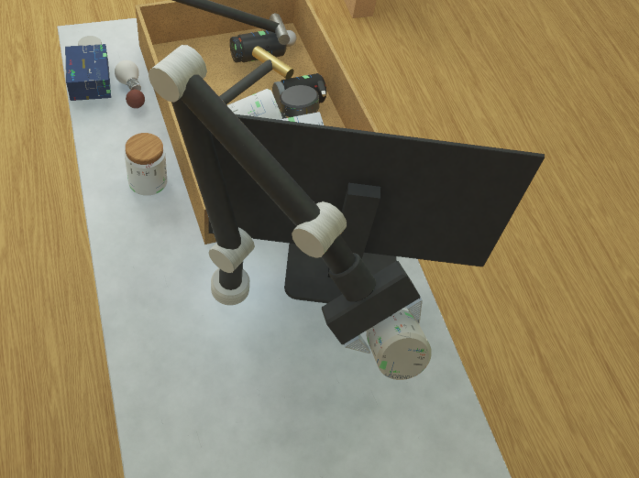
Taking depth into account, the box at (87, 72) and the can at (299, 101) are 1.6 feet apart.
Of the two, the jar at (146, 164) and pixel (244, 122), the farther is the jar at (146, 164).
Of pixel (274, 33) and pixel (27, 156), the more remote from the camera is pixel (27, 156).
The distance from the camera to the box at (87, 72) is 5.4 feet.
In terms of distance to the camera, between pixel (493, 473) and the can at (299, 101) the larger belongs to the can at (299, 101).
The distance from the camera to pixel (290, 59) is 6.0 feet.
